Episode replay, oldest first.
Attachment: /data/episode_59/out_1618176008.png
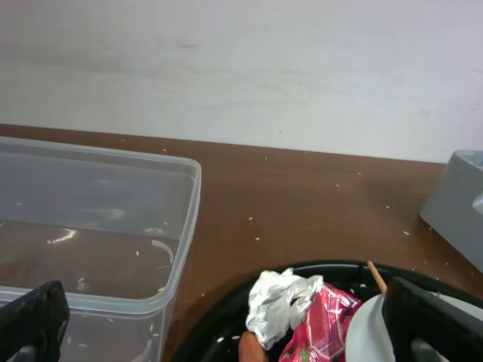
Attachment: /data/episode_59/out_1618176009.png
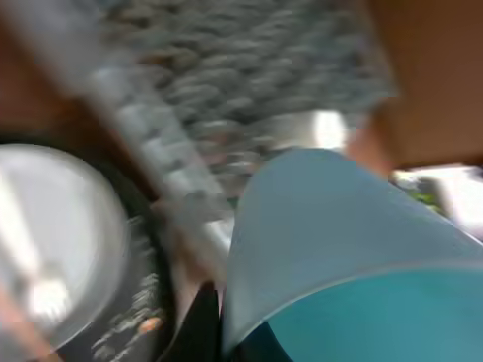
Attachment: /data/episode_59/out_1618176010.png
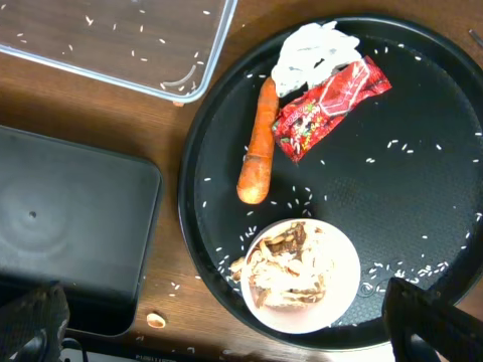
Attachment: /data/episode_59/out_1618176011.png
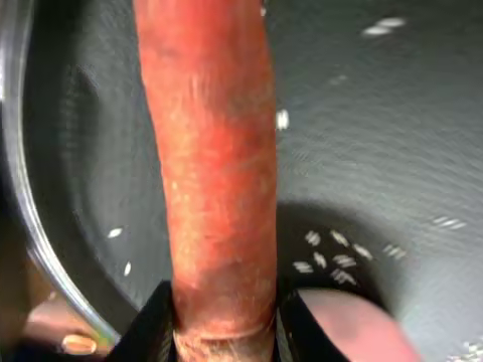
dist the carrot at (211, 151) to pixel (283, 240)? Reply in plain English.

A straight line from the carrot at (211, 151) to pixel (283, 240) would be 0.095 m long.

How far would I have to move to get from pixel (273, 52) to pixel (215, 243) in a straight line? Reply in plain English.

Going straight from pixel (273, 52) to pixel (215, 243) covers 0.065 m.

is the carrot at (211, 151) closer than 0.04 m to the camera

No.

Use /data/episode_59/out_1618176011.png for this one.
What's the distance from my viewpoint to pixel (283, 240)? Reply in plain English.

Pixel (283, 240) has a depth from the camera of 0.150 m.

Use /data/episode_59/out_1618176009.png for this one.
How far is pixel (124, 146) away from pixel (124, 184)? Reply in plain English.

The distance separating pixel (124, 146) and pixel (124, 184) is roughly 0.044 m.

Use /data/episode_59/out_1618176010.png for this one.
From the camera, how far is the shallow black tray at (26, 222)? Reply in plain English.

The z-distance from the camera to the shallow black tray at (26, 222) is 0.341 m.

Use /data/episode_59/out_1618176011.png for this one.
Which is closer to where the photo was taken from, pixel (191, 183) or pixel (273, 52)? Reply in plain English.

Of pixel (191, 183) and pixel (273, 52), the shallower in depth is pixel (191, 183).

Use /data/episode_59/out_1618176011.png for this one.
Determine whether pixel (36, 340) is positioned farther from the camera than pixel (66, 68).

Yes.

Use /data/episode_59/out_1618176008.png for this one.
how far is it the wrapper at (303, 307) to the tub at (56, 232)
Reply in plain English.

In the real scene, the wrapper at (303, 307) and the tub at (56, 232) are separated by 0.276 m, point to point.

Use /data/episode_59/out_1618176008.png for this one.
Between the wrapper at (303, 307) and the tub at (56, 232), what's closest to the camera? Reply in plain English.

Of the tub at (56, 232) and the wrapper at (303, 307), the one nearer the lens is the wrapper.

